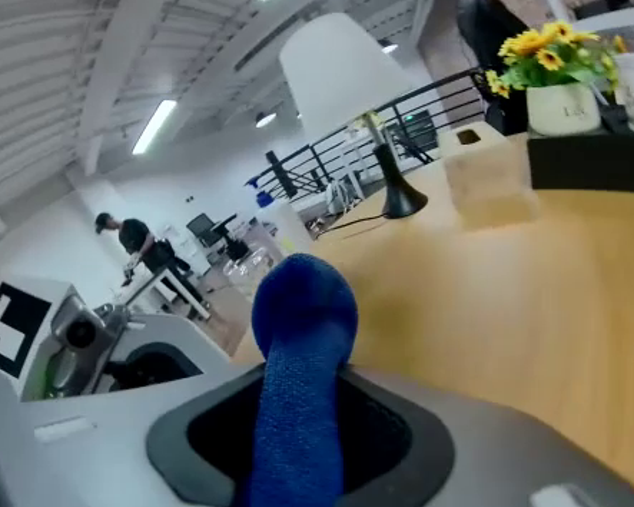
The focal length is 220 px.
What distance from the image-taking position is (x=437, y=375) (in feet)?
0.518

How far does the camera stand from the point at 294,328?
0.094 metres

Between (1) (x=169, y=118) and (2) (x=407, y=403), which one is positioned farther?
(1) (x=169, y=118)

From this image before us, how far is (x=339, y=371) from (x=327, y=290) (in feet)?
0.121

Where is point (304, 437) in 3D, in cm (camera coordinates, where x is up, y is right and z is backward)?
(-6.9, -0.4, -6.6)

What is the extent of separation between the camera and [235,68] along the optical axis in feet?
8.955

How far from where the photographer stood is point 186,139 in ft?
12.616

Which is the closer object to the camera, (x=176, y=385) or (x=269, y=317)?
(x=176, y=385)

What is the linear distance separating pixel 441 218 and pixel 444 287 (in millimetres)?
155

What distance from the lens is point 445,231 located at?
0.304 m

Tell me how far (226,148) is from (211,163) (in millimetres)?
549

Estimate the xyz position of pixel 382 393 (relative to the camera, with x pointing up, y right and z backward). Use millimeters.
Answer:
(-49, 24, -67)

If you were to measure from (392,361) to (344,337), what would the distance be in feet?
0.425

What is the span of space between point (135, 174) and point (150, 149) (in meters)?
0.593

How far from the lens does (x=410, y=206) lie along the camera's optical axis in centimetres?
39.4

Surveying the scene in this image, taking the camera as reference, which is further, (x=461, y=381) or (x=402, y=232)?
(x=402, y=232)

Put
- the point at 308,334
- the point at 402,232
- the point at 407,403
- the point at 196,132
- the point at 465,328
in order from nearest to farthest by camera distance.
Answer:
the point at 407,403
the point at 308,334
the point at 465,328
the point at 402,232
the point at 196,132

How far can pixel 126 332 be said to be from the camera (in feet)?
0.350

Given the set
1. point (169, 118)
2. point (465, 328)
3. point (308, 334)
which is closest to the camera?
point (308, 334)

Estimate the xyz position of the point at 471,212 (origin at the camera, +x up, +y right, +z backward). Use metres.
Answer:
(0.065, 0.245, -0.303)

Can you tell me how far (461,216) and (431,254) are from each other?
95 mm

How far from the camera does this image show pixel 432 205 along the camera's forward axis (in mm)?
381

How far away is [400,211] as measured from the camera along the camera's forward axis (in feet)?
1.323
